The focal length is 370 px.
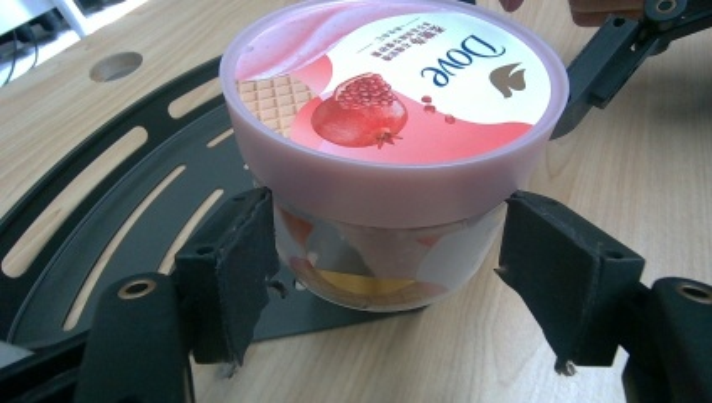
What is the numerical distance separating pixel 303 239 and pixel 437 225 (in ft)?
0.114

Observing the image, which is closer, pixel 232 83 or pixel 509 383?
pixel 232 83

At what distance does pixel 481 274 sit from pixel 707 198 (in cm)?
14.2

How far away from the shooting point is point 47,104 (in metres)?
0.316

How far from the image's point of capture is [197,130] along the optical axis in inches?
10.77

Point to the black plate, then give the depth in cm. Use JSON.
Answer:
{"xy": [126, 193], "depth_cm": 24.1}

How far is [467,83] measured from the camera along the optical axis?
0.281 ft

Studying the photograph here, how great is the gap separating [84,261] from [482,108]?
0.236 metres

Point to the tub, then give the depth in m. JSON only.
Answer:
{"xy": [387, 108], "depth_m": 0.081}

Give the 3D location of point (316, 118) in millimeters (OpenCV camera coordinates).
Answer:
(-9, -18, 81)

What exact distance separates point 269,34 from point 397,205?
0.063m

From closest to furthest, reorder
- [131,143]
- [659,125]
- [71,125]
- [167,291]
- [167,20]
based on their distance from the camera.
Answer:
[167,291] < [659,125] < [131,143] < [71,125] < [167,20]

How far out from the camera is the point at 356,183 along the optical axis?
0.073 m

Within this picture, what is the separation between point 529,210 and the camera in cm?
8.1

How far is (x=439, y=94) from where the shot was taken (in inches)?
3.28

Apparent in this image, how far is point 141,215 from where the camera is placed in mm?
230

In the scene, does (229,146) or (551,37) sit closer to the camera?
(229,146)

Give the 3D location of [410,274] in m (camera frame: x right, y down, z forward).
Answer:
(0.014, 0.019, 0.095)

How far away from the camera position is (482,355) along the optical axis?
0.541 ft
